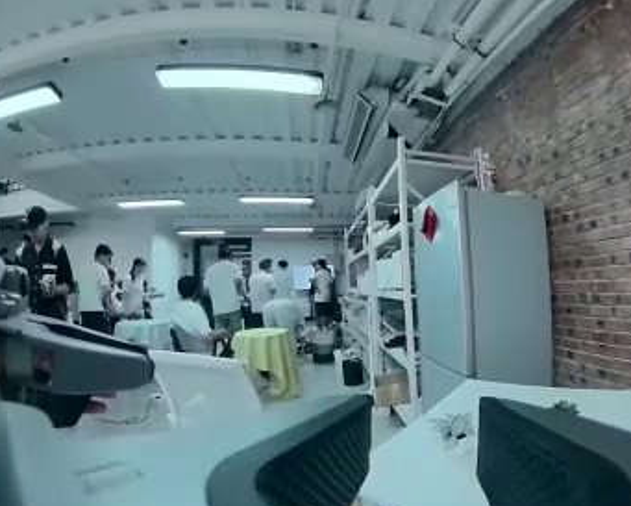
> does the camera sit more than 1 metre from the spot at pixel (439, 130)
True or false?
true
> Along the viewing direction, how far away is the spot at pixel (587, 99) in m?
0.74
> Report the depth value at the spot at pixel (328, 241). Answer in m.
4.84
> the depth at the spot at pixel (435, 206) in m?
1.18
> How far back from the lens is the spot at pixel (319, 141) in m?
3.26
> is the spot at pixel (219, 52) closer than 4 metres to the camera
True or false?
true
